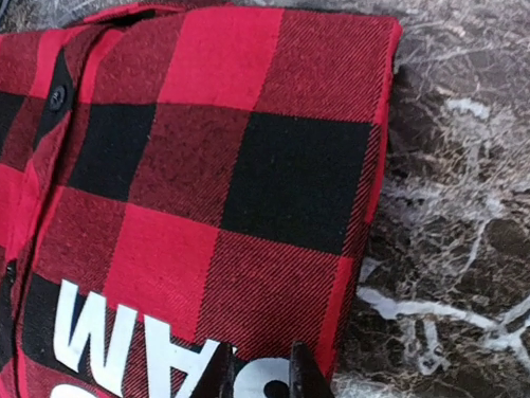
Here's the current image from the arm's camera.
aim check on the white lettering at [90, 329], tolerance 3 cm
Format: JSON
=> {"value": false}
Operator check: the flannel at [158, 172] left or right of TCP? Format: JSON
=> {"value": "left"}
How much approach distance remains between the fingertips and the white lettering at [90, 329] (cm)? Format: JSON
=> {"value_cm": 1.7}
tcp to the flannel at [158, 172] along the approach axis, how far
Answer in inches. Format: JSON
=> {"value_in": 1.9}
